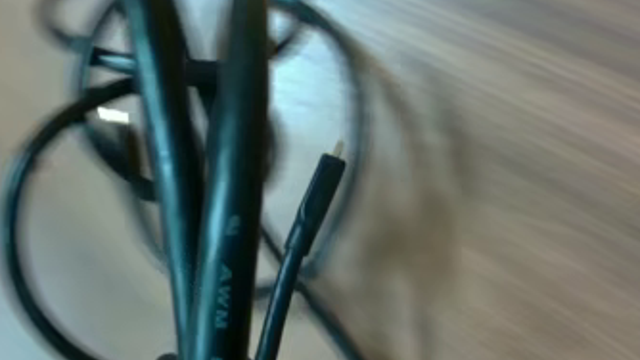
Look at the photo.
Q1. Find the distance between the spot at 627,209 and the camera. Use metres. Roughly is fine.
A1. 0.20 m.

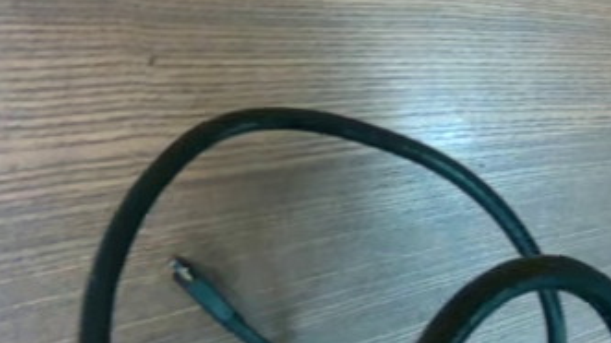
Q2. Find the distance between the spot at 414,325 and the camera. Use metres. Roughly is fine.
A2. 0.27 m.

